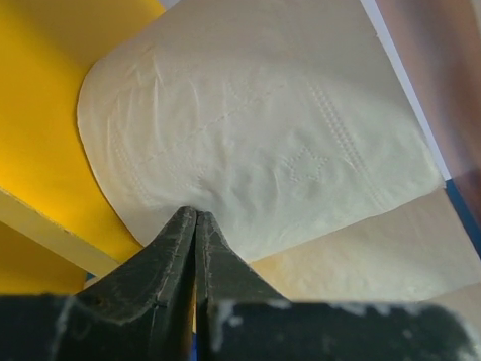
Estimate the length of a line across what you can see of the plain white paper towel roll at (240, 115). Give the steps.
Physical span ≈ 10.0 cm
Edges: (99, 182), (382, 48)
Apparent span = √((382 - 99)² + (182 - 48)²) = 313 px
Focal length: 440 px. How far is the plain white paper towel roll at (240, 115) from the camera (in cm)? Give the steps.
Distance = focal length · physical span / apparent span = 440 · 10.0 / 313 = 14.1 cm
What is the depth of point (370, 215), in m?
0.149
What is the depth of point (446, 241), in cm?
19.7
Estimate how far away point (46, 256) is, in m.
0.287
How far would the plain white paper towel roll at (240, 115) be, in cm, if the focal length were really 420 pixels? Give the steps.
Distance = focal length · physical span / apparent span = 420 · 10.0 / 313 = 13.4 cm
